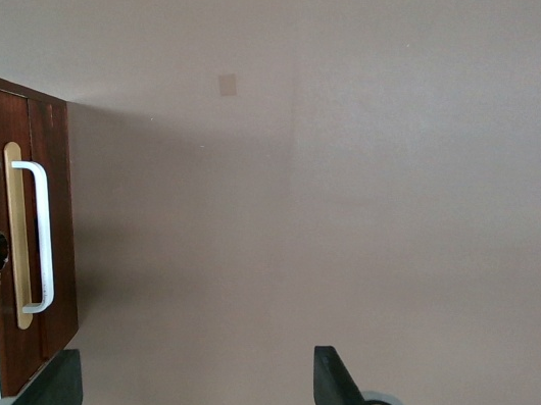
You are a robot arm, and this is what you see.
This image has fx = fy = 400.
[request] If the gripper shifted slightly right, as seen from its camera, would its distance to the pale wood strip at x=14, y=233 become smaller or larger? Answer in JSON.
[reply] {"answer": "larger"}
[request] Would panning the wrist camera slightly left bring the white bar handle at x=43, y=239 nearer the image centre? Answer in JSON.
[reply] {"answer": "yes"}
